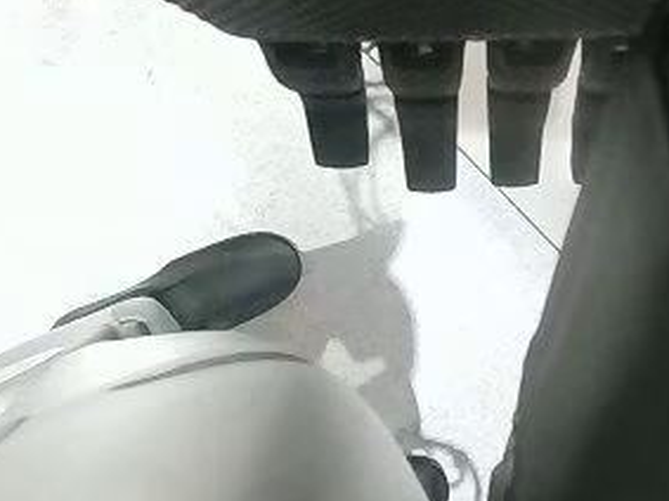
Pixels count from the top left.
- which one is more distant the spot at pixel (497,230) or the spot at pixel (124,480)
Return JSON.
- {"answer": "spot at pixel (497,230)"}
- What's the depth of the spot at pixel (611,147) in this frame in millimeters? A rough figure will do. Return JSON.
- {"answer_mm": 58}
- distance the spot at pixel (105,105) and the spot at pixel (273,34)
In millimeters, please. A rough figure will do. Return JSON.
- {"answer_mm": 597}
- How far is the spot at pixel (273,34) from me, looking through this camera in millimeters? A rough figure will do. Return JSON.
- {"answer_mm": 80}
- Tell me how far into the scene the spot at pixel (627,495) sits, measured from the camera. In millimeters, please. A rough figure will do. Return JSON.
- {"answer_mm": 60}
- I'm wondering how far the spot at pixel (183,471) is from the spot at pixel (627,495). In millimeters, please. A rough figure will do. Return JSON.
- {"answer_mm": 62}
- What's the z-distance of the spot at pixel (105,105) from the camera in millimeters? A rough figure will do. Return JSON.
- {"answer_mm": 644}
